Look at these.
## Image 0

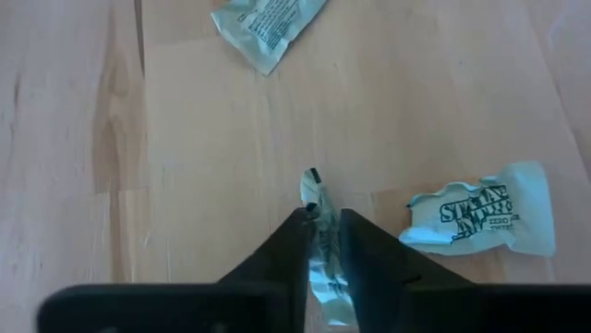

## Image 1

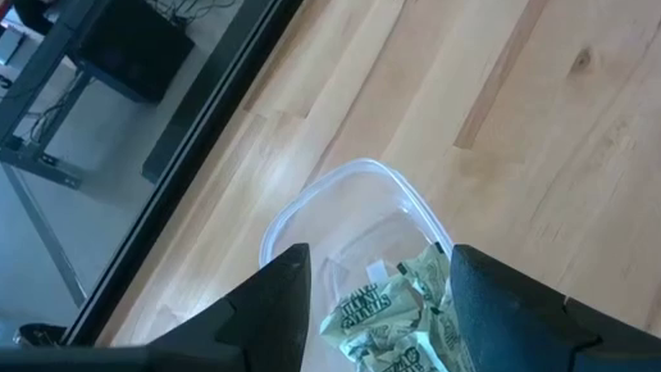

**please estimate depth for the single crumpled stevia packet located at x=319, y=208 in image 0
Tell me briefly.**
10.8 cm, roughly.

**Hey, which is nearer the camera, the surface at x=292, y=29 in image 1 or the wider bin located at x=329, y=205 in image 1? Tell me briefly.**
The wider bin located at x=329, y=205 in image 1, it seems.

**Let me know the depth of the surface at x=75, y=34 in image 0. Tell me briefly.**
Close to 13.0 cm.

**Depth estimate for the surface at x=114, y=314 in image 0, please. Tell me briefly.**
Somewhere near 3.5 cm.

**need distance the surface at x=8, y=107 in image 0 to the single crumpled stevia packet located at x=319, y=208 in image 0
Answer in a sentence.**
The distance is about 13.5 cm.

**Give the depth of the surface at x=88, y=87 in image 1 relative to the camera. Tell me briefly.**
Roughly 293.2 cm from the viewpoint.

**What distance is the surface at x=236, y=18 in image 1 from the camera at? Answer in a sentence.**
The depth is 221.6 cm.

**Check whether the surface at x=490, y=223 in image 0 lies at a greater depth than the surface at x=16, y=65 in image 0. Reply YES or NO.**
NO

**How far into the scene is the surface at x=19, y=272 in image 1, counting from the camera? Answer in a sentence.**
The depth is 251.7 cm.

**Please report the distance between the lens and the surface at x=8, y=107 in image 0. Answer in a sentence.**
Its depth is about 12.3 cm.

